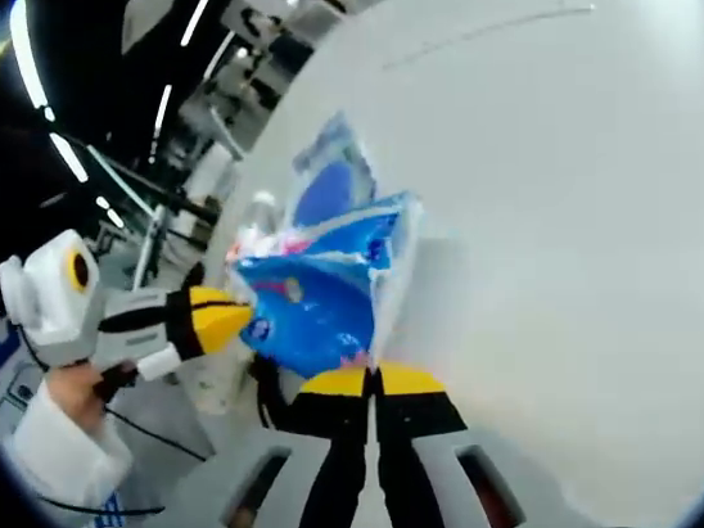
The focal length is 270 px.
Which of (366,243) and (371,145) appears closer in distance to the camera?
(366,243)

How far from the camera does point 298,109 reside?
1.627 ft

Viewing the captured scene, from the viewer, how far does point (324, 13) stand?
1.573 metres

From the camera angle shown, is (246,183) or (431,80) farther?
(246,183)

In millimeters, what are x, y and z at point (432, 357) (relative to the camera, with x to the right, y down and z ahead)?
(45, 54, 143)

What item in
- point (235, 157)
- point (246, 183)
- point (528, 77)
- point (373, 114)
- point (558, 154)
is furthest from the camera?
point (235, 157)

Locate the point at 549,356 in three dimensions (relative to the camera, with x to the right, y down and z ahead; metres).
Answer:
(0.092, 0.046, 0.099)

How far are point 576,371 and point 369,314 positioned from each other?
0.349 ft

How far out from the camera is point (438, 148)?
193mm

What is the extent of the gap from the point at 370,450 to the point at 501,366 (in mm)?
97

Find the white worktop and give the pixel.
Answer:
[556, 224]

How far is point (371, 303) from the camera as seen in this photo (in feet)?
0.411

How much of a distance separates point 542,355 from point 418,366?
0.071 meters

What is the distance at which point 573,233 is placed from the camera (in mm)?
106

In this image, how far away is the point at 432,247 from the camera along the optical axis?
169 mm

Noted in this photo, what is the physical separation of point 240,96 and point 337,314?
4702 millimetres

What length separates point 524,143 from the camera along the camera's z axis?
5.50 inches

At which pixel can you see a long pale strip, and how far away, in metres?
[493, 28], 0.188 metres

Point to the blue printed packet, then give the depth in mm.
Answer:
(319,289), 154 mm

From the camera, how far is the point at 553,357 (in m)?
0.097
